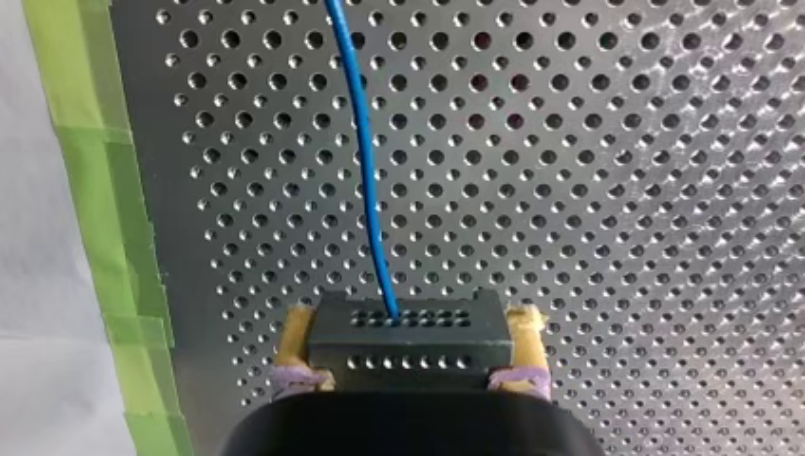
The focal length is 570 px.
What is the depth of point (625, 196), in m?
0.331
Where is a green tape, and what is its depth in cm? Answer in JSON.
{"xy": [69, 23], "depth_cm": 27.8}
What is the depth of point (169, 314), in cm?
37.5
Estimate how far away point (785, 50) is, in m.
0.286
